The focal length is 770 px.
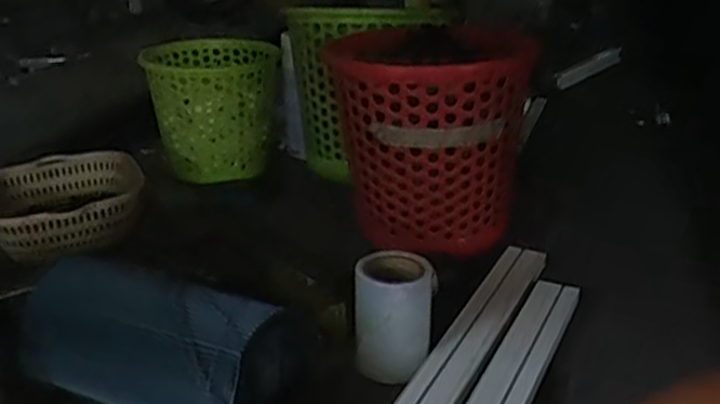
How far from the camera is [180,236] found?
101.7cm

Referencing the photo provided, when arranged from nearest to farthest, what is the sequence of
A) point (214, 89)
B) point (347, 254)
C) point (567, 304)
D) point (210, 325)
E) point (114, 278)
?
1. point (210, 325)
2. point (114, 278)
3. point (567, 304)
4. point (347, 254)
5. point (214, 89)

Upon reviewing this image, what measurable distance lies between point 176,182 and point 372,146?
0.44 meters

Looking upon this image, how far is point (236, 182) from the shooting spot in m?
1.22

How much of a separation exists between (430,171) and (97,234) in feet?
1.36

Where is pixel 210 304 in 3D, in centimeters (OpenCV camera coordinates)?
(-12.3, 8.4, 62.8)

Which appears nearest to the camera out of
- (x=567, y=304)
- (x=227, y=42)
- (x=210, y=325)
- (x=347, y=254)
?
(x=210, y=325)

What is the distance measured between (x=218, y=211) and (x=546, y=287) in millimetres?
518

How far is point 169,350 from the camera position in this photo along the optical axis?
1.986 ft

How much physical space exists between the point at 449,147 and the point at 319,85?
324 mm

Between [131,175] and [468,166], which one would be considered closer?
[468,166]

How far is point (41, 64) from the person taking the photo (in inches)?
98.82

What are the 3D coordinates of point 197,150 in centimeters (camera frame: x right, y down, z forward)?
(-25.3, -8.0, 118.9)

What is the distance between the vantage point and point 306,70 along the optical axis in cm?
114.7

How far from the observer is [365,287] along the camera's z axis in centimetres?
70.6

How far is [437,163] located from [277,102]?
0.57 metres

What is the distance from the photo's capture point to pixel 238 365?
58.7 cm

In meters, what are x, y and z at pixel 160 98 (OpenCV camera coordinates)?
(-0.303, -0.157, 1.166)

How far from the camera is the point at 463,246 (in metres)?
0.94

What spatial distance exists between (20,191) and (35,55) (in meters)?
1.64

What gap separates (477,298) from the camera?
790 mm

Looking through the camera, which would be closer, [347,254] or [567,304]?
[567,304]

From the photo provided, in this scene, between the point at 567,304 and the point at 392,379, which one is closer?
the point at 392,379
